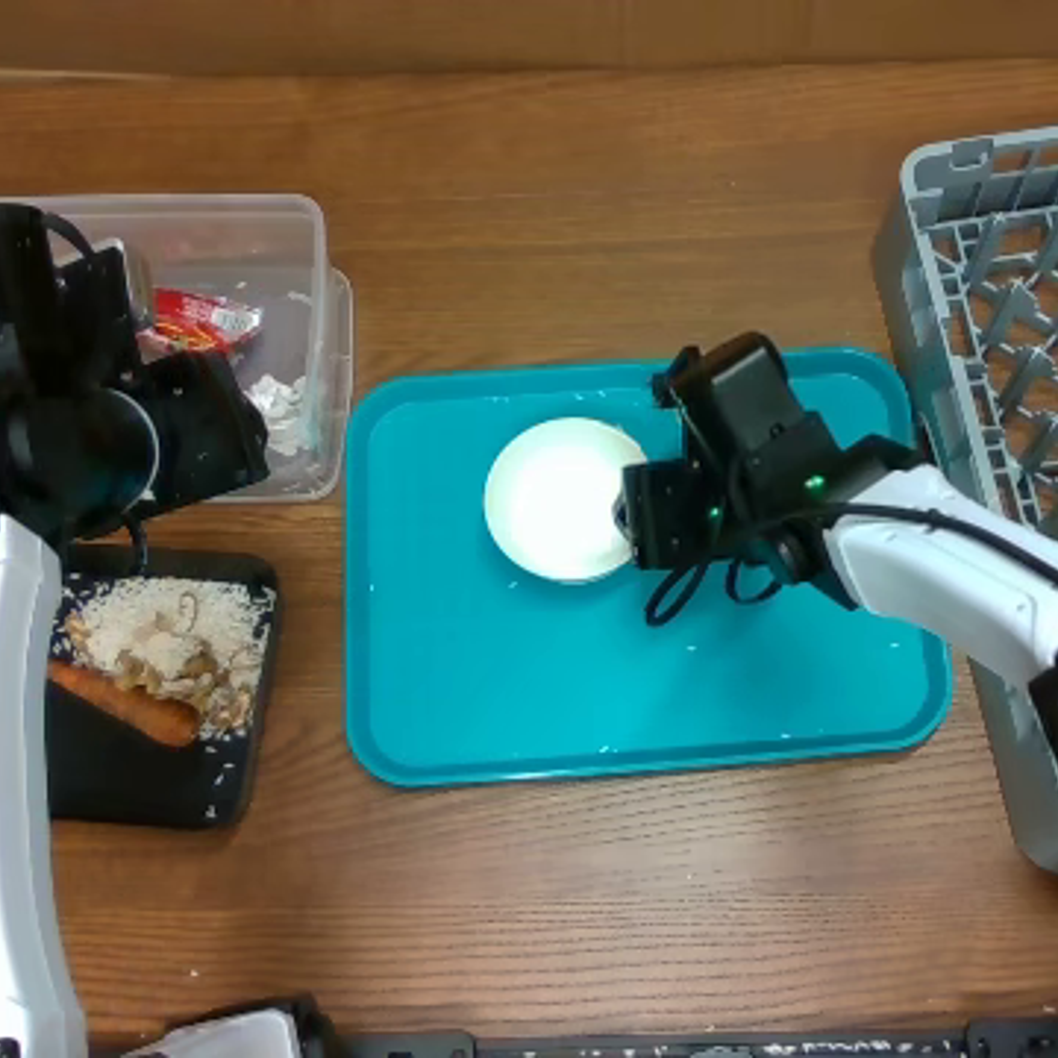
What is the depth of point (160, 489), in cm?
62.7
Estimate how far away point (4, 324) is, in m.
0.51
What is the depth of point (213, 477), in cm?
63.0
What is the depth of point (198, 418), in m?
0.63
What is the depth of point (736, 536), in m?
0.79
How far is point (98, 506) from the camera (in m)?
0.59
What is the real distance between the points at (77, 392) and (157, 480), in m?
0.06
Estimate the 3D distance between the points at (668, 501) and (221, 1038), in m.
0.39
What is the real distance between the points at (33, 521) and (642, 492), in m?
0.41
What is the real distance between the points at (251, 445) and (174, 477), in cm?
3.9
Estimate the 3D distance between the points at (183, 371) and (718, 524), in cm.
31.6
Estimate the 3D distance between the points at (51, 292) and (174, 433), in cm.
10.0
